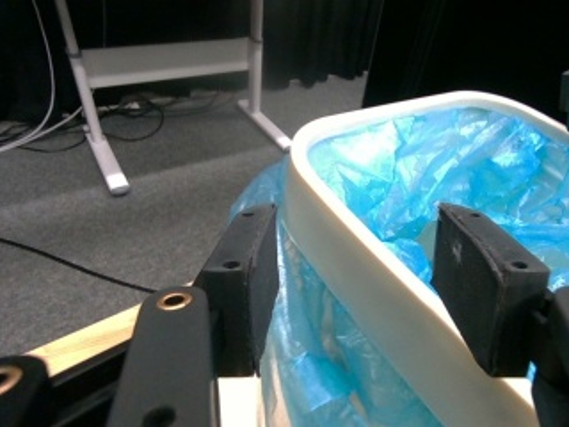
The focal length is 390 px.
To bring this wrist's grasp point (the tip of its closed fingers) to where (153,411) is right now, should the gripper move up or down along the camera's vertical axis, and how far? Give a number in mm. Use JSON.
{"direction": "down", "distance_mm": 17}

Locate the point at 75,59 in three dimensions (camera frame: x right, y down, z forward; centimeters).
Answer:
(-75.4, -55.9, 146.9)

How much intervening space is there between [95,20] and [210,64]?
47.6 centimetres

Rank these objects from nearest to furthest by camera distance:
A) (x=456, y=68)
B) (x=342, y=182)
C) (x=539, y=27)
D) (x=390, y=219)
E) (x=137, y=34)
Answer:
(x=342, y=182), (x=390, y=219), (x=539, y=27), (x=456, y=68), (x=137, y=34)

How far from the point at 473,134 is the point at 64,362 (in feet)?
1.371

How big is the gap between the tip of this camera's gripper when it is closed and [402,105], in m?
0.123

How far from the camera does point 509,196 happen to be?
0.721 ft

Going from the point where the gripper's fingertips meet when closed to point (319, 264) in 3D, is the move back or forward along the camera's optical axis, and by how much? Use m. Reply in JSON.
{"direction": "forward", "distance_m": 0.037}

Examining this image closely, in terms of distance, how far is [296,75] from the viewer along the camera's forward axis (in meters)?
2.331

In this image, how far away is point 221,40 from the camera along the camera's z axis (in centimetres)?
176.4

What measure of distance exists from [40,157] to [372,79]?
1354mm

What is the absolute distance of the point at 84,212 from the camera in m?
1.418

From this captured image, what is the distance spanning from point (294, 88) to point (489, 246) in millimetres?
2396

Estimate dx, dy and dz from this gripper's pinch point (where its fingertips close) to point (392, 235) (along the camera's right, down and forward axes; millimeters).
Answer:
(40, 5, 99)

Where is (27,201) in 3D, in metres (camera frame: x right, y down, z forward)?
(-0.897, -0.041, 1.435)

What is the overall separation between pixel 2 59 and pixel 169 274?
1.126m

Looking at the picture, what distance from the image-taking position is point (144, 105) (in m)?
1.993

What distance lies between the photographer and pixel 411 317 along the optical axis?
4.27 inches

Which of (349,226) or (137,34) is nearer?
(349,226)

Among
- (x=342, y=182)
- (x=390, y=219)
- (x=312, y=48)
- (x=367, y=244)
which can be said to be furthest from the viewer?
(x=312, y=48)

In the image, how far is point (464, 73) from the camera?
128.9 cm

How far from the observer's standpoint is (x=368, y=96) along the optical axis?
1.529 metres

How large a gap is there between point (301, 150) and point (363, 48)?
100.67 inches

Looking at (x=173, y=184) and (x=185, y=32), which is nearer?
(x=173, y=184)

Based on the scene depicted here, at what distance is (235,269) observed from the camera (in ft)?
0.245

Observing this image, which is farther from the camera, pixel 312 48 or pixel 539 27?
pixel 312 48

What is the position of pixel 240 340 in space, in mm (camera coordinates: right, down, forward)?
(-8, 25, 77)
